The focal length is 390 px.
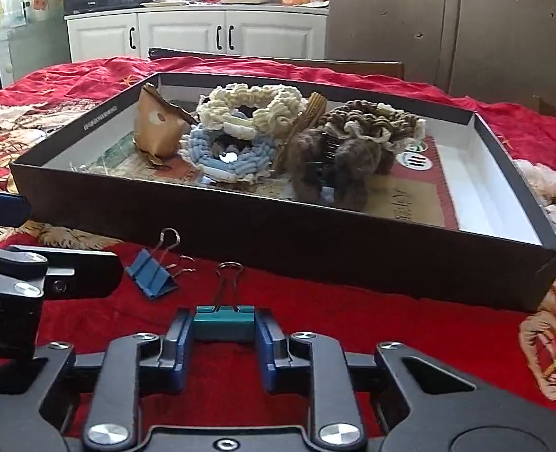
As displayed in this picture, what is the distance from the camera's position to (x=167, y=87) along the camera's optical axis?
1.230 ft

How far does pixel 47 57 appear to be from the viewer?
1.80 m

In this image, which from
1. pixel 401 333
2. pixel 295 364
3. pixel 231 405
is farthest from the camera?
pixel 401 333

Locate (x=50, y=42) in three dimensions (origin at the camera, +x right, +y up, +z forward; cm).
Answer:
(-124.7, 104.9, 177.4)

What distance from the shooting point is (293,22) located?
154.4cm

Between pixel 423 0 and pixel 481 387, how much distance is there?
1.36 metres

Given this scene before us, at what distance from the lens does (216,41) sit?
164.2cm

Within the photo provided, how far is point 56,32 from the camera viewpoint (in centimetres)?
178.4

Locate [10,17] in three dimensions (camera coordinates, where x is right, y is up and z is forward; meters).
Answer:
(-1.334, 1.093, 1.471)

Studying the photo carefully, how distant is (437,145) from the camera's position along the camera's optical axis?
0.34 m

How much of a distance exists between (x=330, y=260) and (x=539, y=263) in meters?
0.11

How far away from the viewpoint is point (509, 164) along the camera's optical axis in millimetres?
248

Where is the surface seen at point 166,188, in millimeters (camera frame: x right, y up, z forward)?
(-53, 18, 183)

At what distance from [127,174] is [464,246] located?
8.64 inches

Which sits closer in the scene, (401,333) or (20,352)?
(20,352)

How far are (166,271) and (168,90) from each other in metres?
0.26

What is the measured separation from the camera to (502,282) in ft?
0.56

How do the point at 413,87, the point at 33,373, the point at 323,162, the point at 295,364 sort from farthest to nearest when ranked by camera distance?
1. the point at 413,87
2. the point at 323,162
3. the point at 295,364
4. the point at 33,373

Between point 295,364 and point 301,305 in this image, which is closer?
point 295,364

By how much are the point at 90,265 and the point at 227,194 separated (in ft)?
0.23

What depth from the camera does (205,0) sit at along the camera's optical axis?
165.2cm

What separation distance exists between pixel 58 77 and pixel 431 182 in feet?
1.79

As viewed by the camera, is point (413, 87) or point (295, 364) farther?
point (413, 87)
